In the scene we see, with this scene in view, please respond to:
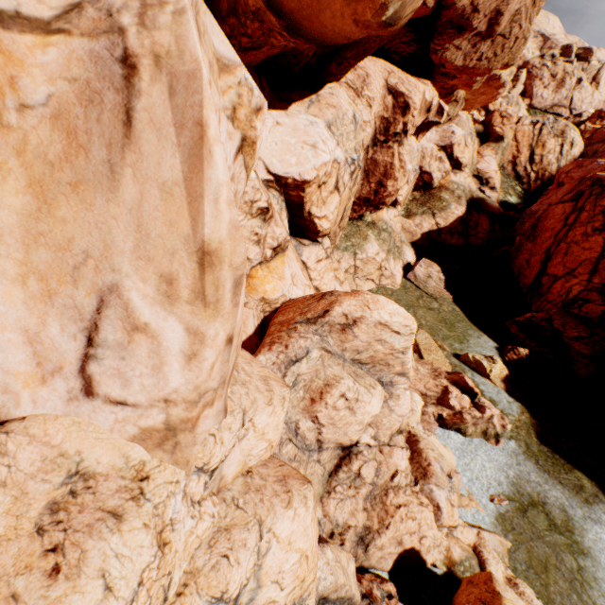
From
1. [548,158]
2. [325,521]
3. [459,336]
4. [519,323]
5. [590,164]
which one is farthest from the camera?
[548,158]

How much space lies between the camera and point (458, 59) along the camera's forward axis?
1991 cm

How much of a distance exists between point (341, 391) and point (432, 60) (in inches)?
970

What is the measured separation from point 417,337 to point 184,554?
15.3 m

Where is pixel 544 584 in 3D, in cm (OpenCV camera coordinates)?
(740, 865, 927)

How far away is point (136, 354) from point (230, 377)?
4.23ft

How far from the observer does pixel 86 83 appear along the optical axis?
275 centimetres

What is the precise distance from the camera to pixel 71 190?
2832 millimetres

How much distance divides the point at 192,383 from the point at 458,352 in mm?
17590

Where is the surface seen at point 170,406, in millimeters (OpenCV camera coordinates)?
(-1368, 1084, 3139)

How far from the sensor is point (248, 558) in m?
3.55

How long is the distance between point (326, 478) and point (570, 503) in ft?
33.6

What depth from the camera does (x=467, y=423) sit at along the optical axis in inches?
502

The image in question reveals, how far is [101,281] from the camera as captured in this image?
9.48 ft

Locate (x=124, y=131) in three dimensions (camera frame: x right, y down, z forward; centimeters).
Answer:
(-162, -155, 275)

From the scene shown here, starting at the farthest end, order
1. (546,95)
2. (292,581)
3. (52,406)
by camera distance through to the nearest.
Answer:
(546,95) → (292,581) → (52,406)

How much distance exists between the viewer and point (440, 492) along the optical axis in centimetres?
944

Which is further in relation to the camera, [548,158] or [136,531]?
[548,158]

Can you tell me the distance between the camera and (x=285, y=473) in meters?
4.53

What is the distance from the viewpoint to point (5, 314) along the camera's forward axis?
2.84 metres

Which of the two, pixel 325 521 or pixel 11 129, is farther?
pixel 325 521

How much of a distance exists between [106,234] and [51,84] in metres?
1.46

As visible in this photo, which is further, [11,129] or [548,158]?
[548,158]
